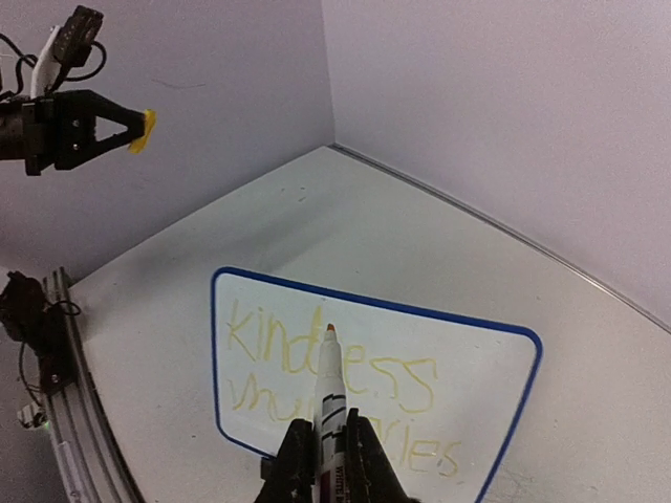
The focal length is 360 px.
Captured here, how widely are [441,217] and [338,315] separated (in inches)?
17.01

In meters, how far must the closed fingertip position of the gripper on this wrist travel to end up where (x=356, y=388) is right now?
0.21

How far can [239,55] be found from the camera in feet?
2.18

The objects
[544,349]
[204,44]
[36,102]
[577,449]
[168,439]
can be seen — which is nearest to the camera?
[36,102]

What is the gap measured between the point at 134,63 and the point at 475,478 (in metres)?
0.78

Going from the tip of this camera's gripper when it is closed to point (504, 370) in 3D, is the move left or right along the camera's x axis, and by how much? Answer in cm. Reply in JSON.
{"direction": "right", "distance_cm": 13.1}

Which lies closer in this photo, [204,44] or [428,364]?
[428,364]

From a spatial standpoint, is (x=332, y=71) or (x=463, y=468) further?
(x=332, y=71)

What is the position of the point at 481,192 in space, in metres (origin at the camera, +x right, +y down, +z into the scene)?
(0.298, -0.118, 0.653)

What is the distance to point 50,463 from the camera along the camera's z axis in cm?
34.6

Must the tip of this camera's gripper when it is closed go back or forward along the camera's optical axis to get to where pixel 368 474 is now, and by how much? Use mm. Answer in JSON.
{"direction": "back", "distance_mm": 29}

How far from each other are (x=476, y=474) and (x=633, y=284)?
45.1cm

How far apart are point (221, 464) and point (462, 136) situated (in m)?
0.66

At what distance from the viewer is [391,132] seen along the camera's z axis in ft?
2.53

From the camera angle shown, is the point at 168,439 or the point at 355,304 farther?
the point at 168,439

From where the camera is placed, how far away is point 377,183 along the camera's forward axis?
0.75 m

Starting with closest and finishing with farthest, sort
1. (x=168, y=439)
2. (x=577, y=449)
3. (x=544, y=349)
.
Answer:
1. (x=577, y=449)
2. (x=168, y=439)
3. (x=544, y=349)

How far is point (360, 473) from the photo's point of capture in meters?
0.07

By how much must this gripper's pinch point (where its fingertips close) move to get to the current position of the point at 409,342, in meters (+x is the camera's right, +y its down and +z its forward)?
(0.060, 0.018, 0.175)

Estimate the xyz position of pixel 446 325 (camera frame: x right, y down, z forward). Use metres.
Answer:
(0.087, 0.054, 0.255)

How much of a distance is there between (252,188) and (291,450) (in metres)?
0.76

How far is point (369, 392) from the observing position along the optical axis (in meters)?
0.29

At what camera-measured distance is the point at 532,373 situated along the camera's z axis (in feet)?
0.77

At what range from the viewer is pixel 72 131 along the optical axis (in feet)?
0.78

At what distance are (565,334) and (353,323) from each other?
361mm

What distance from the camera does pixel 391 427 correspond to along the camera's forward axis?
288 mm

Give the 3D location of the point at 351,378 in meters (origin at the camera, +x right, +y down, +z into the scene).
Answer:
(0.020, 0.106, 0.292)
